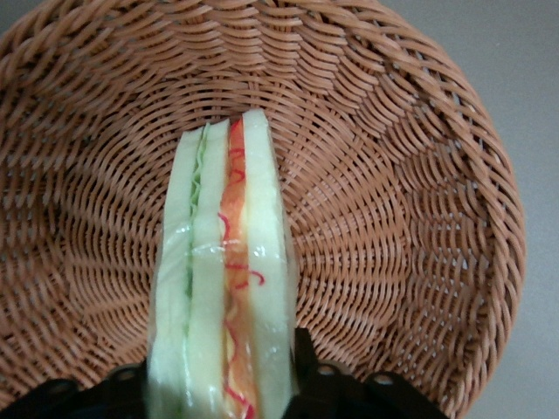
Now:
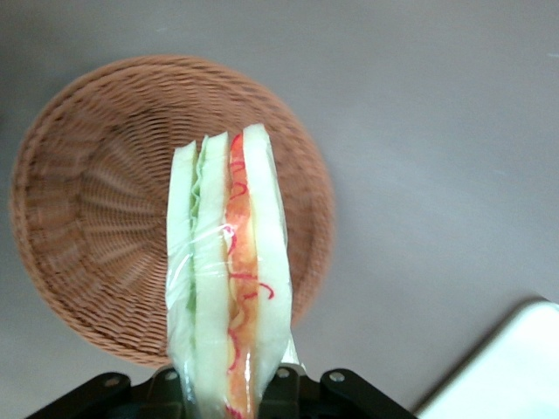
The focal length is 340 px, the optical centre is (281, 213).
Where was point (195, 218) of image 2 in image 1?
moved
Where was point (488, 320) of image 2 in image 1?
out of view
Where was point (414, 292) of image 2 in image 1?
out of view
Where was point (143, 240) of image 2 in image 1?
hidden
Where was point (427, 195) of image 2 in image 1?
out of view
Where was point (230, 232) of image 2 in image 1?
moved
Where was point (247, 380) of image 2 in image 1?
moved
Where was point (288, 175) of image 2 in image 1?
[426, 216]
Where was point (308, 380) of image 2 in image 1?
on the gripper
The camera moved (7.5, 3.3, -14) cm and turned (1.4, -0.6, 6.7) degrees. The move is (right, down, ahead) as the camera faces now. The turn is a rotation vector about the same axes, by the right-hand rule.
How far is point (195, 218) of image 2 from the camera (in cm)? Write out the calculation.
In image 1: it moved, so can't triangulate
Depth ≈ 14.0 cm
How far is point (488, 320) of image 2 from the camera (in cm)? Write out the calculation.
In image 1: out of view, so can't triangulate
Depth ≈ 38.7 cm
